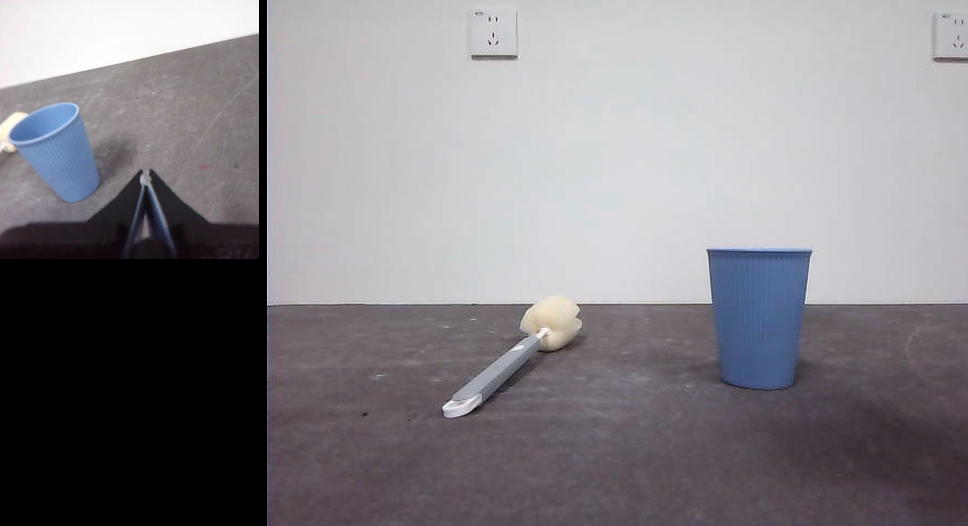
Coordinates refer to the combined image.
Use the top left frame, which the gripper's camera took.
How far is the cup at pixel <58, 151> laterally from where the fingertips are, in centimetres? 9.3 centimetres to the left, approximately.
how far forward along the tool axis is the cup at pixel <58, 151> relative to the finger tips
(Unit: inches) Something like 4.7 inches.
